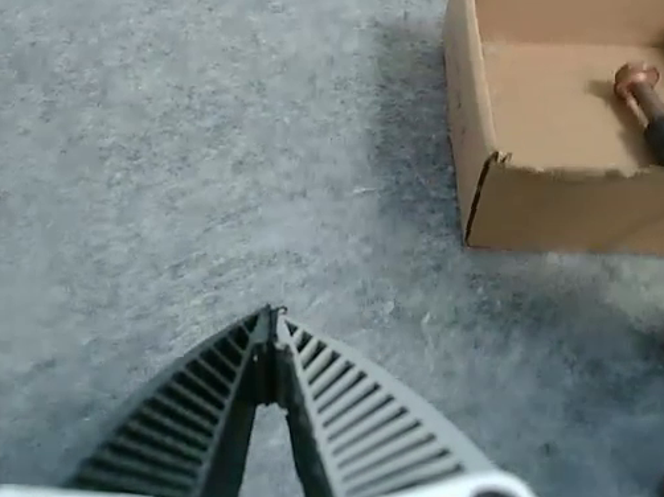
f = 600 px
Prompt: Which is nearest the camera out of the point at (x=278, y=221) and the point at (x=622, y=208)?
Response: The point at (x=622, y=208).

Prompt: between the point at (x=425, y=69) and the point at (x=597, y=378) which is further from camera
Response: The point at (x=425, y=69).

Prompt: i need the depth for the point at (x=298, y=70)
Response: Approx. 32.6cm.

